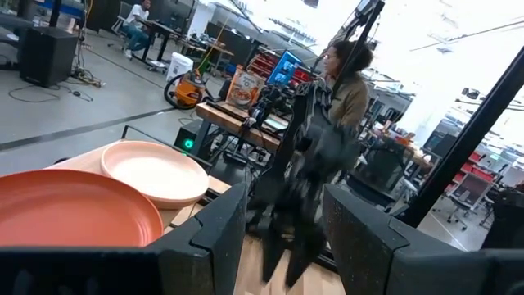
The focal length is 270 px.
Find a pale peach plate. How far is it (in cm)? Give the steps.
Position in the image: (144, 164)
Edges: (114, 144), (198, 198)
Size in the image = sqrt((198 - 114)**2 + (198 - 144)**2) = 100 px
Real size ~ 18.9 cm
Depth = focal length * real size / size in the image = 270 * 18.9 / 100 = 51.0 cm
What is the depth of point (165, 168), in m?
0.524
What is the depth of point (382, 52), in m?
4.849
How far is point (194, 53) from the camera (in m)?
5.092
